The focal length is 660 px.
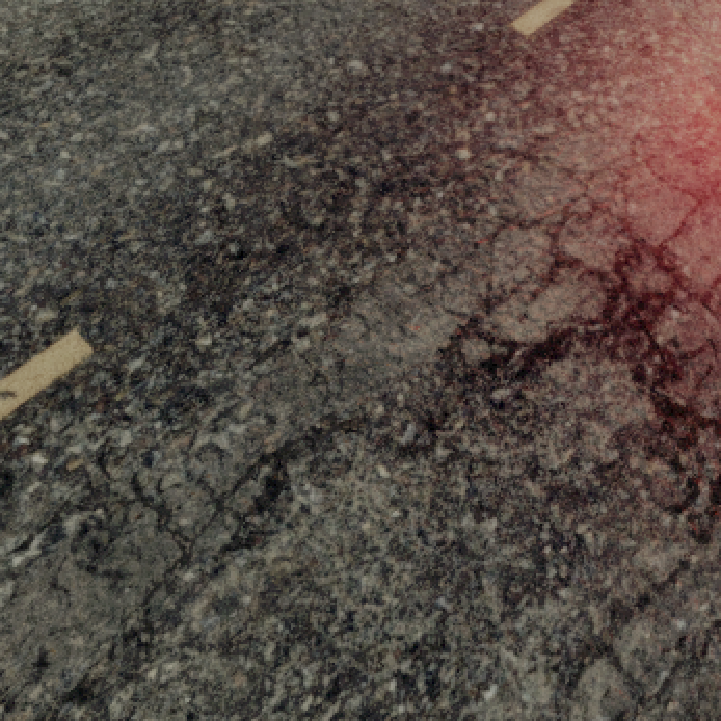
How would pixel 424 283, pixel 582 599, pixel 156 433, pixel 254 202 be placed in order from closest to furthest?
pixel 582 599 → pixel 156 433 → pixel 424 283 → pixel 254 202

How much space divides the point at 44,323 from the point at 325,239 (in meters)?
1.49

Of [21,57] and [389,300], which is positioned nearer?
[389,300]

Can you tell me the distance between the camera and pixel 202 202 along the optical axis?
4.01 meters

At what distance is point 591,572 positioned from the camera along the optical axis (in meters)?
3.20

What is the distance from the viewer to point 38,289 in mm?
3842

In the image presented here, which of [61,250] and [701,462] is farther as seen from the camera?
[61,250]

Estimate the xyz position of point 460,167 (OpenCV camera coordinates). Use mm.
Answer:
(640, -1229, 4045)

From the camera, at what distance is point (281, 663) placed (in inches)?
123

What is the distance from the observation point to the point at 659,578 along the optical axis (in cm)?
317

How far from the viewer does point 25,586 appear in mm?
3299

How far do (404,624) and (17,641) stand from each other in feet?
5.23

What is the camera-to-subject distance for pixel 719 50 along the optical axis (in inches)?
172

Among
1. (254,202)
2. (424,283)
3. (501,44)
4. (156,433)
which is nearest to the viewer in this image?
(156,433)

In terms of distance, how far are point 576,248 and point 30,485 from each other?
304 cm

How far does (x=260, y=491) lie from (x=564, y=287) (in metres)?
1.95

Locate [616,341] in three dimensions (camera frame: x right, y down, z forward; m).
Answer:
(1.45, -0.11, 3.59)

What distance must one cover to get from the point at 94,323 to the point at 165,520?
3.65 feet

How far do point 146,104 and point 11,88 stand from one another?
0.85 m

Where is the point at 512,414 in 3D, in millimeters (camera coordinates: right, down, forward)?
(813, 273, 3469)

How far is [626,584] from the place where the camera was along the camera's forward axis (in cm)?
317

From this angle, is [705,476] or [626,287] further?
[626,287]

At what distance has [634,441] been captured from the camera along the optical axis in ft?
11.2
